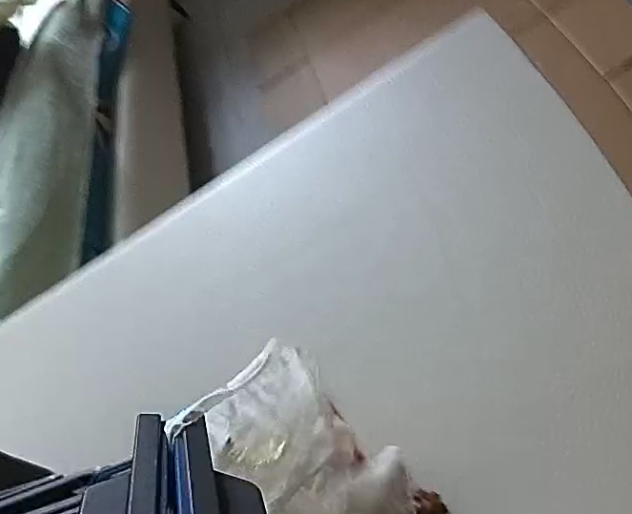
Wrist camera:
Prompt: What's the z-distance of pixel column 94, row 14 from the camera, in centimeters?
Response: Close to 97.5cm.

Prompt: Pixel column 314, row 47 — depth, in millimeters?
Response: Depth: 1160mm.

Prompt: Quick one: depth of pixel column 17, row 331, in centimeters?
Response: About 38.0cm.

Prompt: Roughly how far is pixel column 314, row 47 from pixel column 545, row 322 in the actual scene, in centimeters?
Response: About 106.9cm, straight-line.

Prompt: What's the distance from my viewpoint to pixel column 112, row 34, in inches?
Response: Roughly 39.4in.

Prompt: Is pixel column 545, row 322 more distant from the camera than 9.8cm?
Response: Yes

